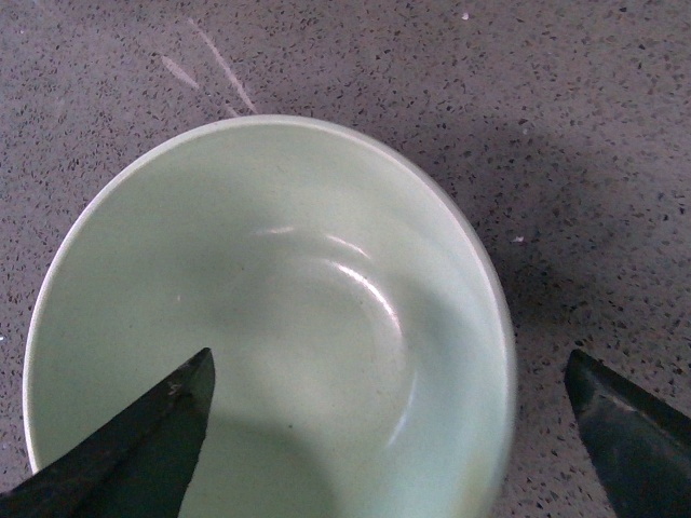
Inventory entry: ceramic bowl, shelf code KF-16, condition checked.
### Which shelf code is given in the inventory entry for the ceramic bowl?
KF-16

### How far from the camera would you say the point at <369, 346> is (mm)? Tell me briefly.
Around 159 millimeters.

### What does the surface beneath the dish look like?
Grey with dark speckles

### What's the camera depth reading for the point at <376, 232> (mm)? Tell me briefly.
Maybe 142 millimeters.

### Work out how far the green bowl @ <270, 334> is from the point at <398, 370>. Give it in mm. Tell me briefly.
Roughly 51 millimeters.

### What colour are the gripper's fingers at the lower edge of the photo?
The gripper's fingers are black.

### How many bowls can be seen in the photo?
One bowl

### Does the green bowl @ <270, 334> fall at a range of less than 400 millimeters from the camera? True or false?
true

